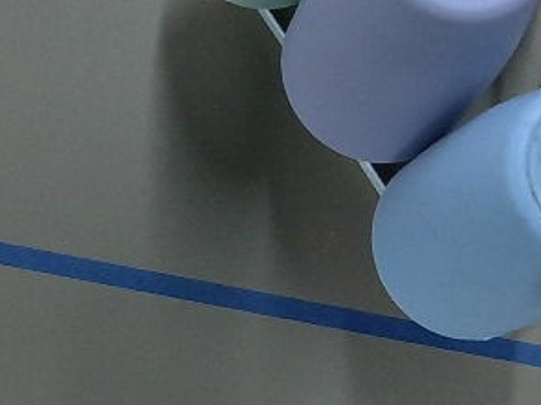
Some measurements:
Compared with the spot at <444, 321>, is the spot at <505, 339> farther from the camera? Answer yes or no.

yes

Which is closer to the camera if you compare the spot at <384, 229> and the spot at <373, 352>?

the spot at <384, 229>

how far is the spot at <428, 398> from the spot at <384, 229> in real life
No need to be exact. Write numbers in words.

five inches

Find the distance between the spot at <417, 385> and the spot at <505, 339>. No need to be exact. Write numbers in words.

two inches

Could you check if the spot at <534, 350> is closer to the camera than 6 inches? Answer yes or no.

no

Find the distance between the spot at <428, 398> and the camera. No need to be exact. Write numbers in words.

fifteen inches

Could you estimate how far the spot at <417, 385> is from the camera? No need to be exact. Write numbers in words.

fifteen inches

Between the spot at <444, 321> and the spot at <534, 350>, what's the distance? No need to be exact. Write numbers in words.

five inches

